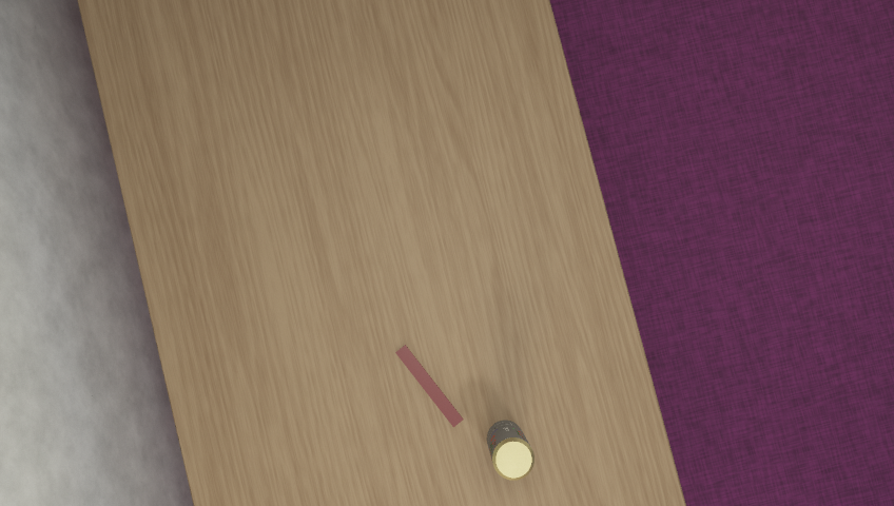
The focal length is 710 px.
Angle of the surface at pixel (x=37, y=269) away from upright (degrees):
0
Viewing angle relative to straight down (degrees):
3
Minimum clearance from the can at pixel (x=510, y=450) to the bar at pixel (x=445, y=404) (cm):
3.9
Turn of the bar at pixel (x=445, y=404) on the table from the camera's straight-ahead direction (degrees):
39
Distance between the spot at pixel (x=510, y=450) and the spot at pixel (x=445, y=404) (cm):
15.8
